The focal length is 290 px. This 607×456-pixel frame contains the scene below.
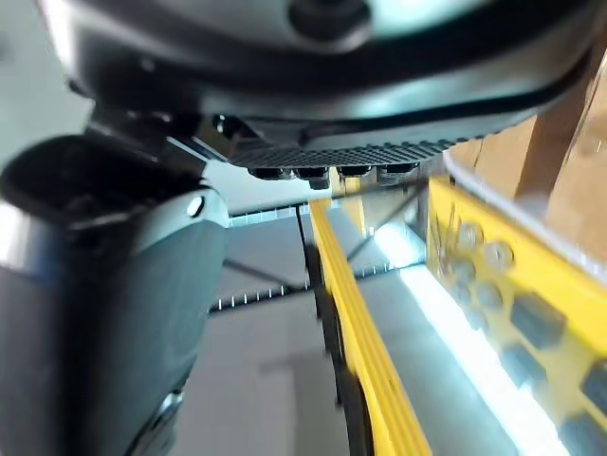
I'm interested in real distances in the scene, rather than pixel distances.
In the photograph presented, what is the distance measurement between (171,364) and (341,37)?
80 mm

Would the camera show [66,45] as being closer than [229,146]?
Yes

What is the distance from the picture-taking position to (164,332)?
6.8cm

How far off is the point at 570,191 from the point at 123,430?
36.1 centimetres

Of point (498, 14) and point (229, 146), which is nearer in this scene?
point (498, 14)

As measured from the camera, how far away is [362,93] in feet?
0.17

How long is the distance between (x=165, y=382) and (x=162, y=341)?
13 millimetres

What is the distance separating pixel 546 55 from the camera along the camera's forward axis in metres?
0.04

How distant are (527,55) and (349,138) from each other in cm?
3.3

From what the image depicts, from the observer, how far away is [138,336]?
0.06m

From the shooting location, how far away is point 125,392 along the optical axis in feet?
0.20

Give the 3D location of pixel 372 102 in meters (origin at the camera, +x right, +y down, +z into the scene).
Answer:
(0.011, -0.024, 0.052)

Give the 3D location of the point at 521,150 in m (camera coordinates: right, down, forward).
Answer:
(0.217, -0.086, 0.295)

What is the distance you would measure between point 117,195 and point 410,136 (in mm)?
58

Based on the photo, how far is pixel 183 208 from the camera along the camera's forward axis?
6.1cm

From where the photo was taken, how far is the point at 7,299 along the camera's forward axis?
0.144ft

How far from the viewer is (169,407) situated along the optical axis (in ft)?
0.26

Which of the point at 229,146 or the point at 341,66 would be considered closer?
the point at 341,66

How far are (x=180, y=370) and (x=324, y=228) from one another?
2.436ft

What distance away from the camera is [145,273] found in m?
0.06

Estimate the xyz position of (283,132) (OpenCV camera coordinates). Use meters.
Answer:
(-0.006, -0.022, 0.063)
